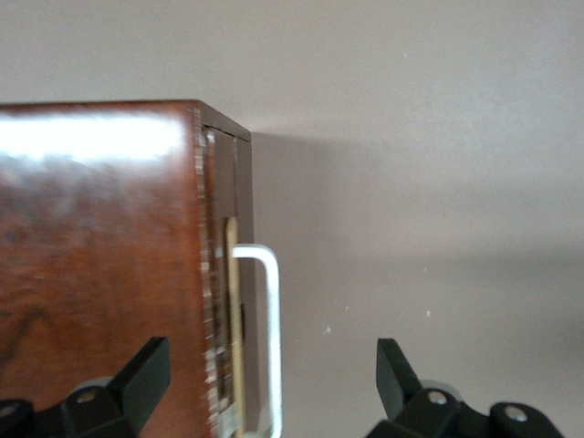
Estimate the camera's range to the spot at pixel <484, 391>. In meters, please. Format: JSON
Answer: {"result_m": 0.436}
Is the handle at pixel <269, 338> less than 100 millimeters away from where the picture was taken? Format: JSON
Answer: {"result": false}
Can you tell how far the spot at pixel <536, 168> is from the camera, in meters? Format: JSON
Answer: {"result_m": 0.390}
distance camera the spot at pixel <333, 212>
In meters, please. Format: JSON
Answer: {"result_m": 0.402}
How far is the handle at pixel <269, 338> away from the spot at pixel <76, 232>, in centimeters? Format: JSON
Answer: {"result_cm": 14.5}
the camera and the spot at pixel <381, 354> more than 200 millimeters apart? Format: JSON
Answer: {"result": false}
